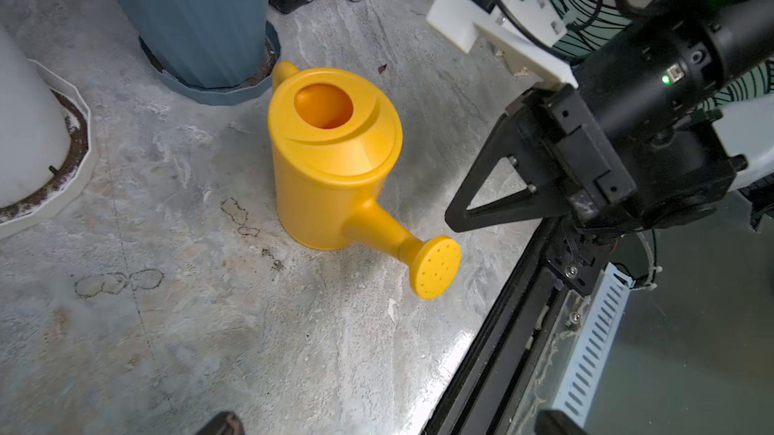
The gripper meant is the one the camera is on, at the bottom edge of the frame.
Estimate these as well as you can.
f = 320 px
Does the yellow watering can lie on the left-hand or right-hand side of the gripper?

left

How far in the gripper's pointing direction does the yellow watering can lie beyond the fingertips? Answer in cm. Digits only.

14.4

